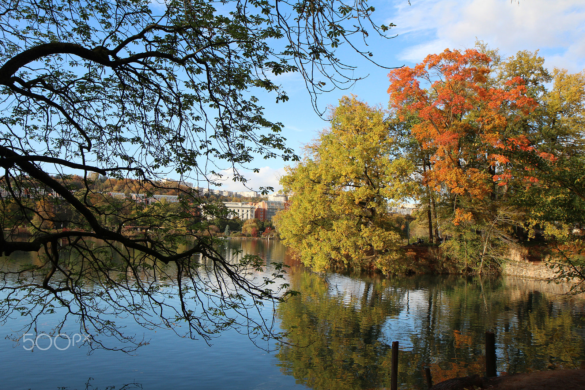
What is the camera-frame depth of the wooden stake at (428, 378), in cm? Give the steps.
Edge pixels: (426, 367), (430, 388)
Physical size across the line of sight ≈ 39.1 cm
Size in the image = √((430 − 426)² + (388 − 367)²) = 21 px
Focal length ≈ 400 px
Distance from the camera = focal length × physical size / size in the image = 400 × 39.1 / 21 = 744.8 cm
